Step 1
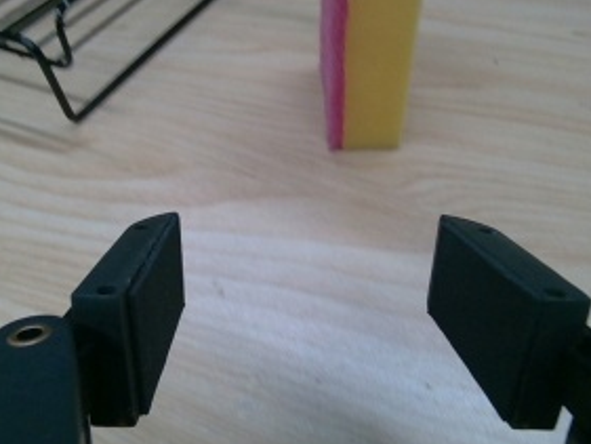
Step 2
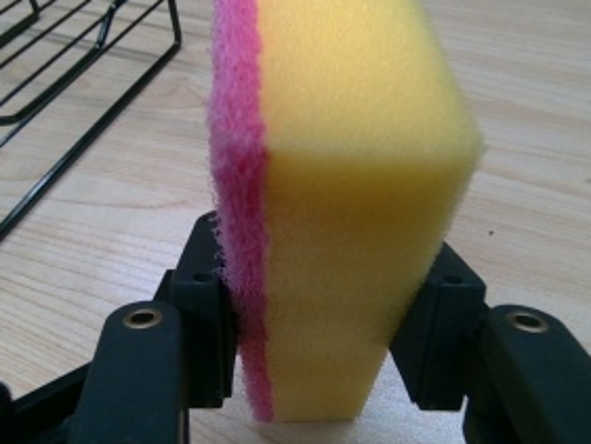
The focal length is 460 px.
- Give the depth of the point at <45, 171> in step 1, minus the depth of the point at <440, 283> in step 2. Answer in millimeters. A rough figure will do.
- 131 mm
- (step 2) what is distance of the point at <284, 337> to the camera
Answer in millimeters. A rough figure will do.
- 74 mm
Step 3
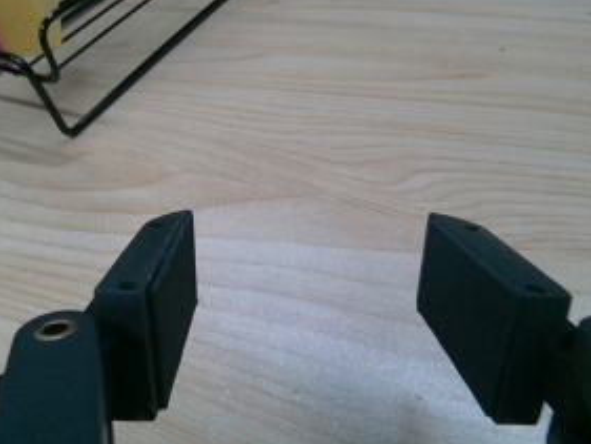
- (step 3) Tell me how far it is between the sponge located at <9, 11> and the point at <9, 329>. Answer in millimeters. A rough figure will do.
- 140 mm
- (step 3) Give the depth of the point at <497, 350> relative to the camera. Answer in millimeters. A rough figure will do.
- 78 mm
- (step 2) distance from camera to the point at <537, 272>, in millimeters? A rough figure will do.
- 167 mm
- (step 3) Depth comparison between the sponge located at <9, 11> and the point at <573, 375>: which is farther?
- the sponge located at <9, 11>
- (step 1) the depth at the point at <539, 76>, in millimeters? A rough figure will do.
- 233 mm
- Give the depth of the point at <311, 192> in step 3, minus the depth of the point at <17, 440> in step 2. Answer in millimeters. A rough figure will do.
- 122 mm
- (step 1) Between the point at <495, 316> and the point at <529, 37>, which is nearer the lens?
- the point at <495, 316>
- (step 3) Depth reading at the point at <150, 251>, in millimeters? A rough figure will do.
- 83 mm
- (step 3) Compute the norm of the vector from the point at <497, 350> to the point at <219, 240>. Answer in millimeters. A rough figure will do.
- 112 mm
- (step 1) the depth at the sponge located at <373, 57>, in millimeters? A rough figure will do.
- 167 mm
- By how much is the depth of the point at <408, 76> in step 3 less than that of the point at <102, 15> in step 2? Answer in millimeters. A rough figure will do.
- 61 mm
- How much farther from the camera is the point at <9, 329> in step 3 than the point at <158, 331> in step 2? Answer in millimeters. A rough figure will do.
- 89 mm
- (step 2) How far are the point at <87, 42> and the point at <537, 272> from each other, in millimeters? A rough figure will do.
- 263 mm
